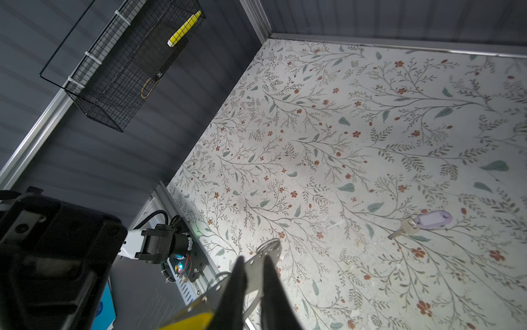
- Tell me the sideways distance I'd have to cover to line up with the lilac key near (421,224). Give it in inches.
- right 11.4 inches
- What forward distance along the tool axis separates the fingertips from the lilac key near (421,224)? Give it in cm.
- around 18.4 centimetres
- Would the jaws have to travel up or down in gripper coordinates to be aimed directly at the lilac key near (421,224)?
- down
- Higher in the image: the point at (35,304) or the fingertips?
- the fingertips
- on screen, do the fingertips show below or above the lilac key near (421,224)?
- below
